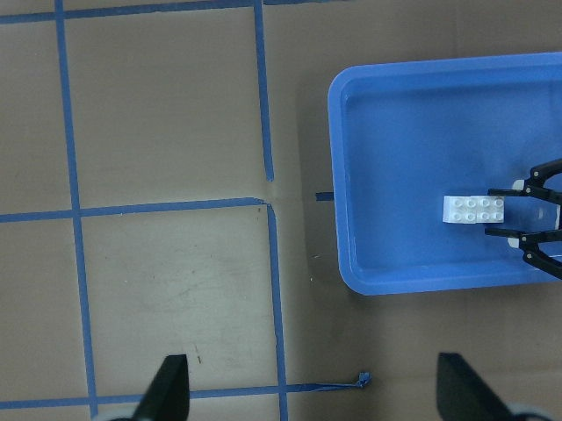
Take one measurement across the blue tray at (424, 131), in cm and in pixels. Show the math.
Real span ≈ 26.2 cm
Opposite edges: (443, 61), (459, 287)
Span in pixels = √((459 - 443)² + (287 - 61)²) = 227 px
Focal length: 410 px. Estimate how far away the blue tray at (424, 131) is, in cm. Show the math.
Depth = focal length × real span / span in pixels = 410 × 26.2 / 227 = 47.3 cm
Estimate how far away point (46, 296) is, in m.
0.510
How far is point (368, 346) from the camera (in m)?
0.512
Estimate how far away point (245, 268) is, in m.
0.508
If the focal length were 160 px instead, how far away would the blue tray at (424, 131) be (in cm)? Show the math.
Depth = focal length × real span / span in pixels = 160 × 26.2 / 227 = 18.5 cm
